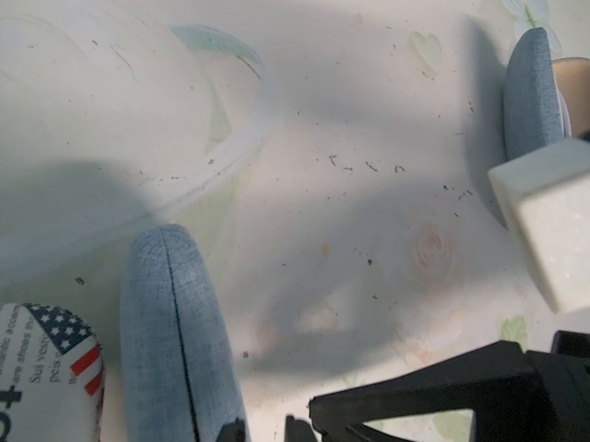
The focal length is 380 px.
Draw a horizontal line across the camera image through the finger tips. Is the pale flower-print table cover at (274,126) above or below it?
above
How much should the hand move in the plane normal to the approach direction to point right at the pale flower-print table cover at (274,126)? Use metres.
right by 0.005 metres, up by 0.027 metres
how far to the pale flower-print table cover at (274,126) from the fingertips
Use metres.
approx. 0.158 metres
